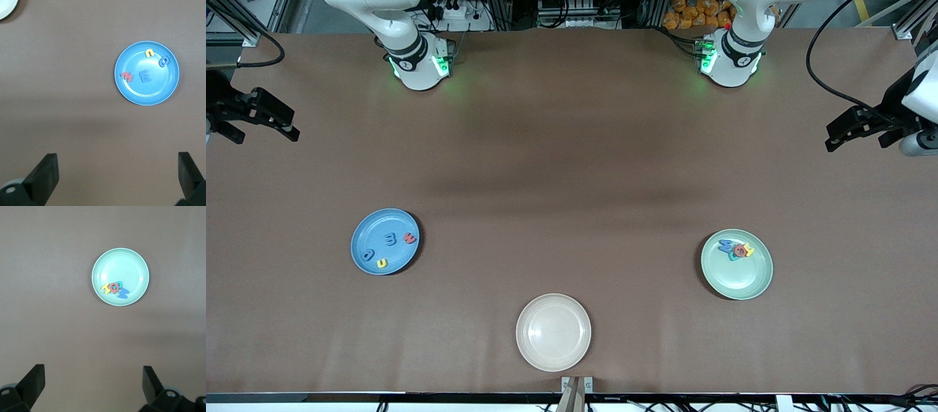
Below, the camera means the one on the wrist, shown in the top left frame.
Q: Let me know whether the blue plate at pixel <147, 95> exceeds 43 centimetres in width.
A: no
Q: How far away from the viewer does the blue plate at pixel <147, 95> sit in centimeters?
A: 64.7
